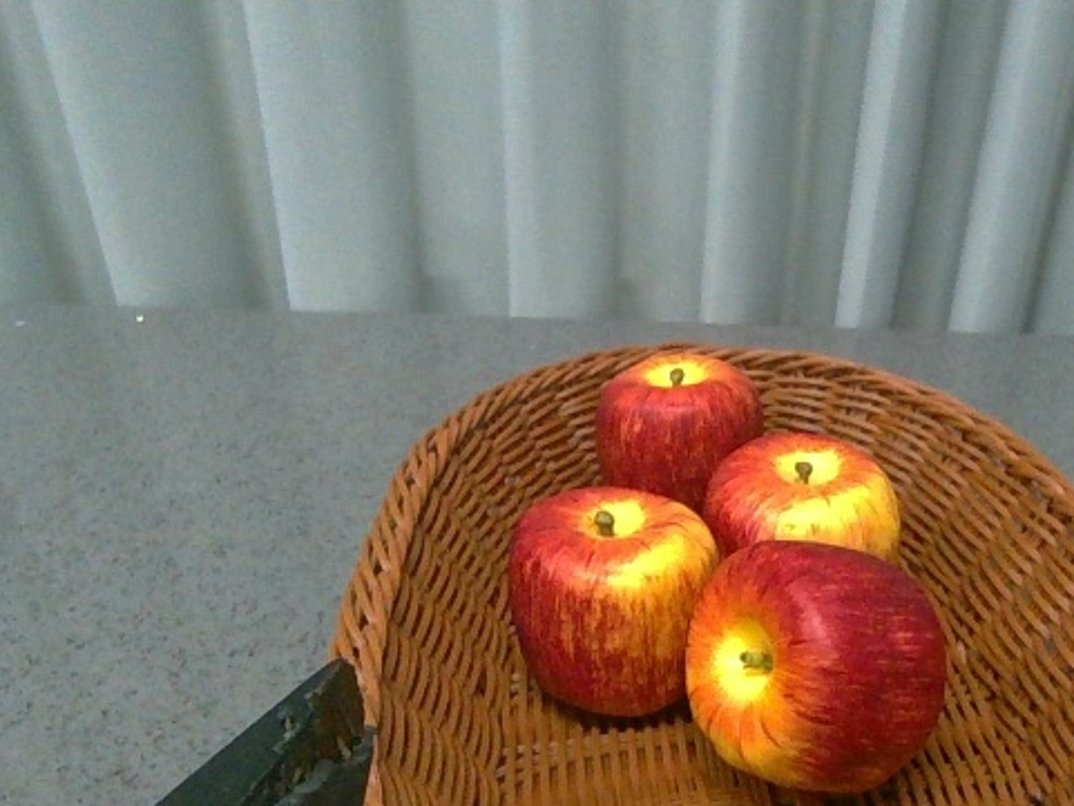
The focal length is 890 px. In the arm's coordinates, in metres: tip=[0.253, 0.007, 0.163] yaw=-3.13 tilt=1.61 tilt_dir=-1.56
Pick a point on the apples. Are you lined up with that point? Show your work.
Apples: at (818, 657)
Spot straight below the gripper: below the picture
Gap right in the picture ≈ 0.038 m
Gap up in the picture ≈ 0.095 m
Picture right, in the arm's axes = (cos(yaw), sin(yaw)) = (cos(-3.13), sin(-3.13)) = (-1.000, -0.012)
Picture up, in the arm's axes = (-sin(yaw), cos(yaw)) = (0.012, -1.000)
Move = gap right * picture right + gap up * picture up = 0.038 * (-1.000, -0.012) + 0.095 * (0.012, -1.000) = (-0.037, -0.095) m
Target = tip + move = (0.253, 0.007) + (-0.037, -0.095) = (0.216, -0.088) m
Distance to move = sqrt((-0.037)^2 + (-0.095)^2) = 0.102 m
Lined up (within 0.02 m)? 0.102 >= 0.02, so no
